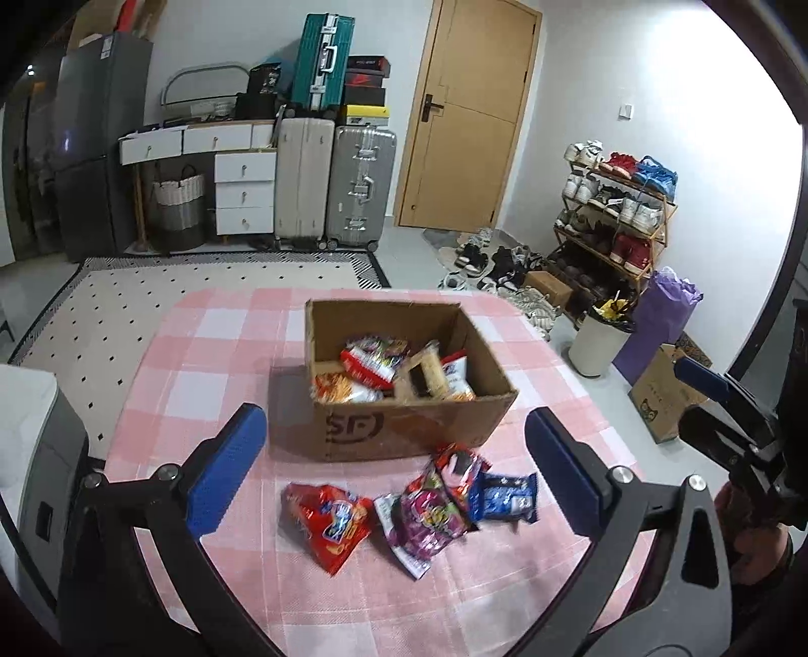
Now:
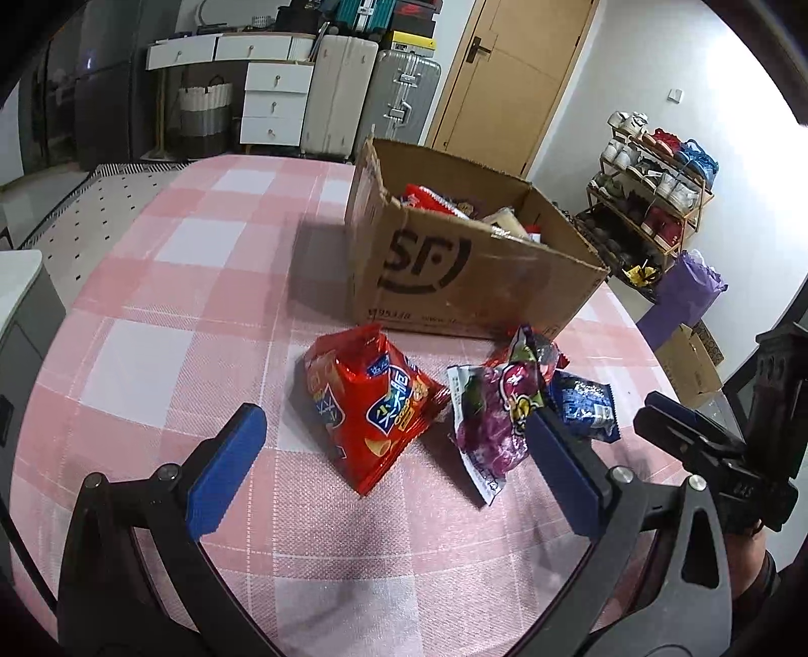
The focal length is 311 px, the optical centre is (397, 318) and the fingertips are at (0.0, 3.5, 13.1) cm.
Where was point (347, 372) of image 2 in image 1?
[308, 512]
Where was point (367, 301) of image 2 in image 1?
[322, 449]
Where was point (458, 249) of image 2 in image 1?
[374, 418]
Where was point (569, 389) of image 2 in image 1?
[490, 488]
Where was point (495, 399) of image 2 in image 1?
[409, 516]
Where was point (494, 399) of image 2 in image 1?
[409, 516]
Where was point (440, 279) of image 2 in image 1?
[369, 433]
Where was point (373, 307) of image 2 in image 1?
[328, 452]
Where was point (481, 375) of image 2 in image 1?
[400, 500]
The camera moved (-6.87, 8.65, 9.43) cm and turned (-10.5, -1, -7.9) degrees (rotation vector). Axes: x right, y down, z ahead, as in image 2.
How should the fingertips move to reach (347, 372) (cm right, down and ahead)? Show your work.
Match in image 1: (308, 512)
Lens distortion: too large to triangulate
Estimated depth ≈ 17.2 cm
Right of the camera = (x − centre x) × depth ÷ focal length = (347 − 397) × 17.2 ÷ 311 = -2.8 cm
Down from the camera = (y − centre y) × depth ÷ focal length = (372 − 318) × 17.2 ÷ 311 = 3.0 cm
Offset = (right, down, depth) − fingertips = (-2.8, 3.0, 17.2) − (0.0, 3.5, 13.1) = (-2.8, -0.5, 4.1) cm
Between the fingers? no
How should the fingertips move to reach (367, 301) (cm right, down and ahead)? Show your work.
Match in image 1: (322, 449)
Lens distortion: too large to triangulate
Estimated depth ≈ 24.0 cm
Right of the camera = (x − centre x) × depth ÷ focal length = (367 − 397) × 24.0 ÷ 311 = -2.3 cm
Down from the camera = (y − centre y) × depth ÷ focal length = (301 − 318) × 24.0 ÷ 311 = -1.3 cm
Offset = (right, down, depth) − fingertips = (-2.3, -1.3, 24.0) − (0.0, 3.5, 13.1) = (-2.3, -4.8, 10.9) cm
Between the fingers? no
